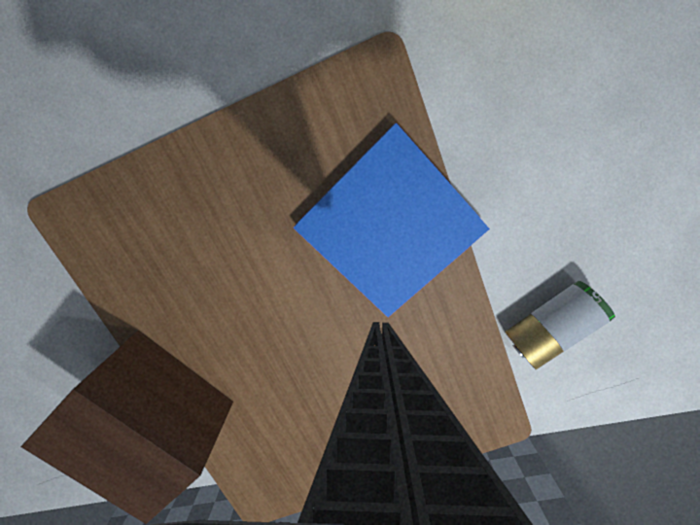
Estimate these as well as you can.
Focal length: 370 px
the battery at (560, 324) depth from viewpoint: 19.6 centimetres.
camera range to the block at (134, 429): 17.5 centimetres.
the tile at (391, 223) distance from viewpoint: 19.1 centimetres.
